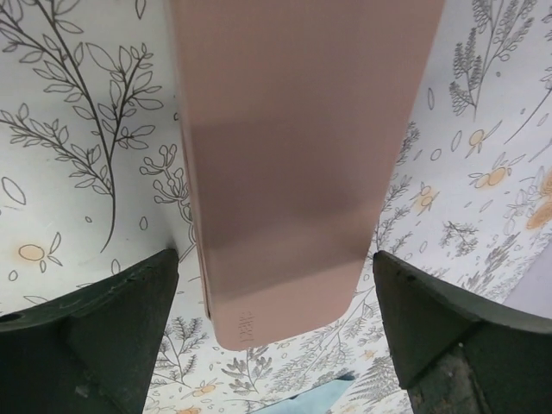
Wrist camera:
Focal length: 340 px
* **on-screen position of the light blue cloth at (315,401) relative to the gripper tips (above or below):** below
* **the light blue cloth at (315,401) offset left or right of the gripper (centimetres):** right by 3.9
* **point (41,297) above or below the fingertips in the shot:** below
